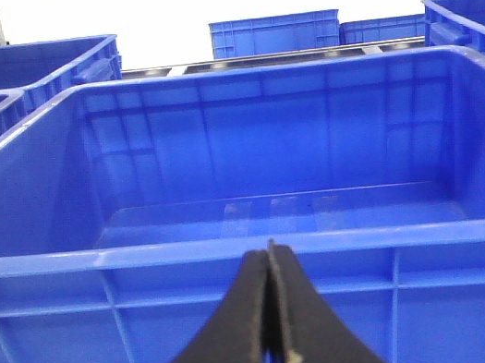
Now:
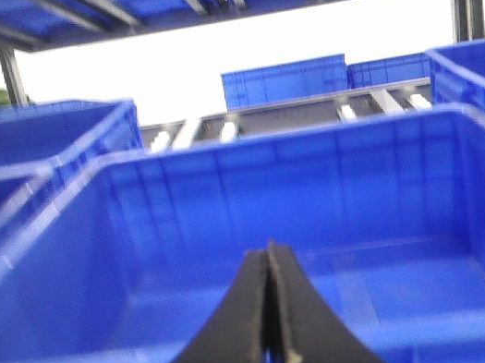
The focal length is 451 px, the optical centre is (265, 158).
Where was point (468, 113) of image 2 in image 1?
[464, 53]
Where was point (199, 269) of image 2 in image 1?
[176, 206]
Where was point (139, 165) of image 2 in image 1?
[117, 93]
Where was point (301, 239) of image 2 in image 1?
[283, 180]
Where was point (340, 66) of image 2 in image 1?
[333, 22]
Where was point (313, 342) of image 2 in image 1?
on the gripper
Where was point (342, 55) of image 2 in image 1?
[335, 11]
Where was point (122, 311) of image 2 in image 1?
[95, 242]
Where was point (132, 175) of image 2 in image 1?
[109, 103]
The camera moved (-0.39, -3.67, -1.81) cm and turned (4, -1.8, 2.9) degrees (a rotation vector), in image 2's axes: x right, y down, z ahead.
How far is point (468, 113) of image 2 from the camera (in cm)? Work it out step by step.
Same point in image 1: (464, 53)
Lens distortion: small
With the camera's turn undone = (464, 53) rotated by (-4, 1.8, -2.9) degrees = (473, 74)
Shift in y = 74 - 113 = -39 px
Pixels from centre = 74 - 158 = -84 px
Depth = (focal length * move down - pixels from centre * move ahead) / shift = (451 * (-3.67) - (-84) * (-1.81)) / (-39) = (-1655.17 - 152.04) / (-39) = -1807.21 / (-39) = 46.3 cm
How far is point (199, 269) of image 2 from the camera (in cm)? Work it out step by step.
Same point in image 1: (176, 206)
Lens distortion: small
With the camera's turn undone = (176, 206) rotated by (-4, 1.8, -2.9) degrees = (193, 242)
Shift in y = 242 - 269 = -27 px
Pixels from centre = 242 - 158 = 84 px
Depth = (focal length * move down - pixels from centre * move ahead) / shift = (451 * (-3.67) - 84 * (-1.81)) / (-27) = (-1655.17 - (-152.04)) / (-27) = -1503.13 / (-27) = 55.7 cm
